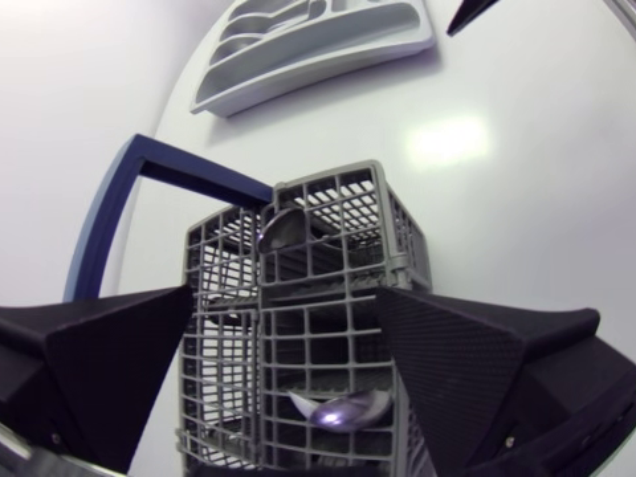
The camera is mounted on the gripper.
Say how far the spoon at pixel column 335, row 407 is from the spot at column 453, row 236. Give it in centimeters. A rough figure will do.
17 centimeters.

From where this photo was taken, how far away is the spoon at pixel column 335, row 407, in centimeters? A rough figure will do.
10 centimeters.

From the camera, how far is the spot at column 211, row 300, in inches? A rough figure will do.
7 inches.

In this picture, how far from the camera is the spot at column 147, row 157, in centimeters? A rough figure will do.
10 centimeters.

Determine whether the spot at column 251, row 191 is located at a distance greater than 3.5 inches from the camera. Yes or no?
Yes.

